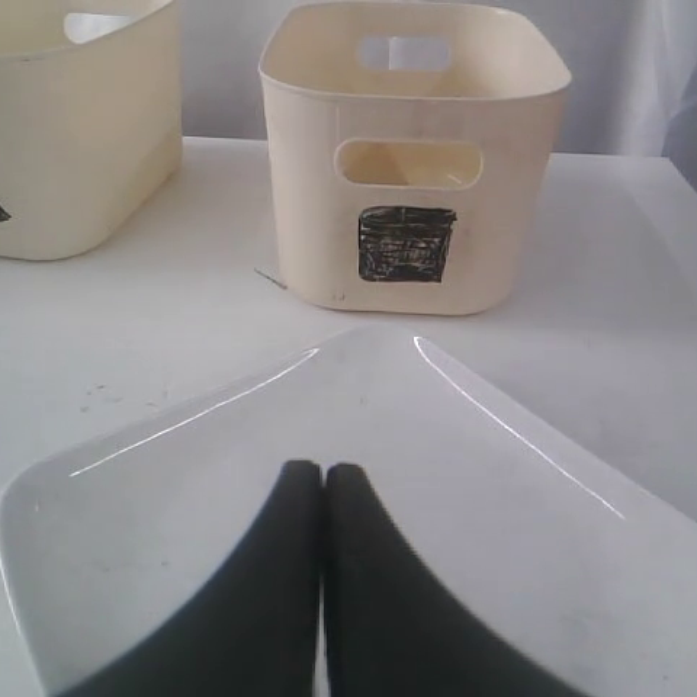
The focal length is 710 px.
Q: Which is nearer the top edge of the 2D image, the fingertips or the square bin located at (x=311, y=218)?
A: the square bin located at (x=311, y=218)
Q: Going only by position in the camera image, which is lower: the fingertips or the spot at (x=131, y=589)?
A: the spot at (x=131, y=589)
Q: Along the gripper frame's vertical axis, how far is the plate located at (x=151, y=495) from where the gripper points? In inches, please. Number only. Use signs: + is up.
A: -4.9
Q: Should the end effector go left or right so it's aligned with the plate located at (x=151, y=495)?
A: left
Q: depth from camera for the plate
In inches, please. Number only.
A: 13.4
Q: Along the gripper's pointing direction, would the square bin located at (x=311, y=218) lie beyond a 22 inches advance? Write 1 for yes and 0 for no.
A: 0
